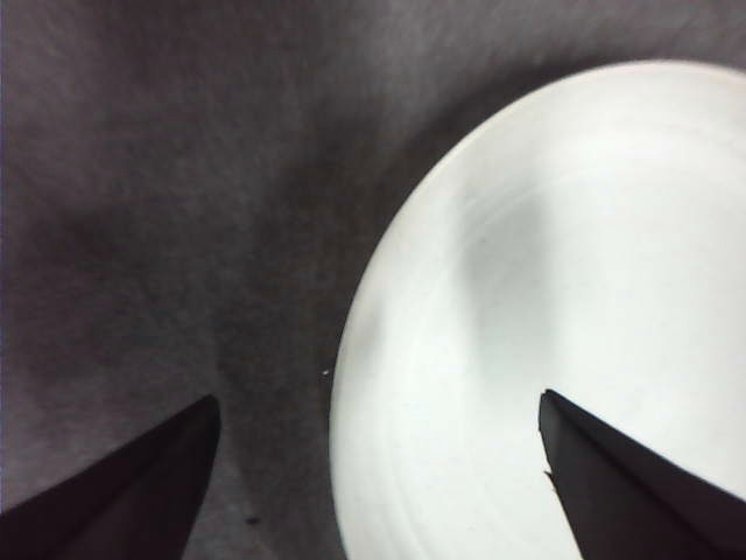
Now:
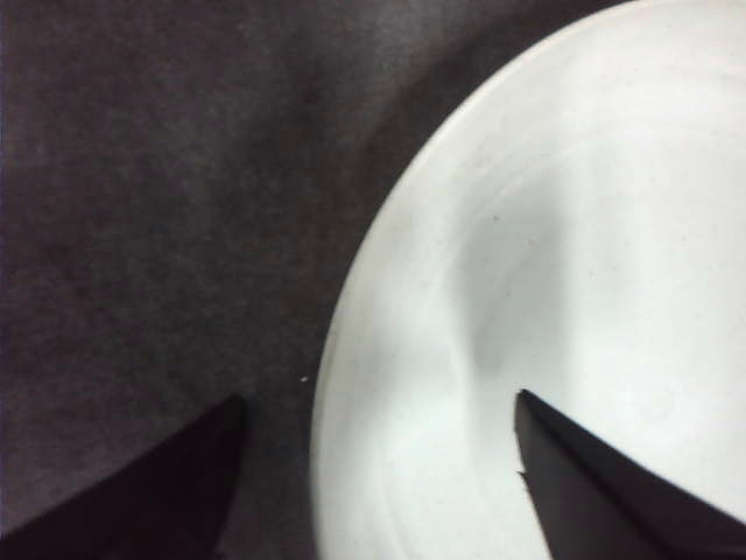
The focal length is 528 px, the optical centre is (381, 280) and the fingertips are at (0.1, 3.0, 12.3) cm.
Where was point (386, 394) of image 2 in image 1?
[393, 383]
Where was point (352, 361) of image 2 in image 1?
[364, 356]
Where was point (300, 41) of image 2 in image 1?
[325, 107]
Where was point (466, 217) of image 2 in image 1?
[459, 240]
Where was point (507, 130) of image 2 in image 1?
[487, 171]
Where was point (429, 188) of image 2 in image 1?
[424, 216]
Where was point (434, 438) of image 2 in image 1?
[436, 423]
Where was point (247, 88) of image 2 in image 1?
[284, 142]
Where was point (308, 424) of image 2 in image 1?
[327, 410]
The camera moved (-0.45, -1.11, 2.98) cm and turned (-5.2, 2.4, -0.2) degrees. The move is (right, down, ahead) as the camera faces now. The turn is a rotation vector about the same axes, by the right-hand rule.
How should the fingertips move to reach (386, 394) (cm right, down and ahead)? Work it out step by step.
Same point in image 1: (393, 383)
Lens distortion: small
With the camera's turn undone = (393, 383) rotated by (5.2, -2.4, 0.2) degrees = (371, 334)
Parallax in y = 334 - 394 = -60 px
Pixels from centre = 334 - 280 = 54 px
Depth = (focal length * move down - pixels from centre * move ahead) / parallax = (528 * (-1.11) - 54 * 2.98) / (-60) = (-586.08 - 160.92) / (-60) = -747 / (-60) = 12.4 cm
Right of the camera = (x - centre x) * depth / focal length = (386 - 381) * 12.4 / 528 = 0.1 cm
Down from the camera = (y - centre y) * depth / focal length = (394 - 280) * 12.4 / 528 = 2.7 cm
Offset = (right, down, depth) - fingertips = (0.1, 2.7, 12.4) - (0.1, 3.0, 12.3) = (0.0, -0.3, 0.1) cm
Is that point where the fingertips would close? yes
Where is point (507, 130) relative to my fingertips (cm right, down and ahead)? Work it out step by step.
Same point in image 1: (487, 171)
Lens distortion: small
With the camera's turn undone = (487, 171) rotated by (5.2, -2.4, 0.2) degrees = (467, 121)
Parallax in x = 467 - 507 = -40 px
Pixels from centre = 467 - 381 = 86 px
Depth = (focal length * move right - pixels from centre * move ahead) / parallax = (528 * (-0.45) - 86 * 2.98) / (-40) = (-237.6 - 256.28) / (-40) = -493.88 / (-40) = 12.3 cm
Right of the camera = (x - centre x) * depth / focal length = (507 - 381) * 12.3 / 528 = 2.9 cm
Down from the camera = (y - centre y) * depth / focal length = (130 - 280) * 12.3 / 528 = -3.5 cm
Offset = (right, down, depth) - fingertips = (2.9, -3.5, 12.3) - (0.1, 3.0, 12.3) = (2.8, -6.5, 0.0) cm
Is that point where the fingertips would close? no
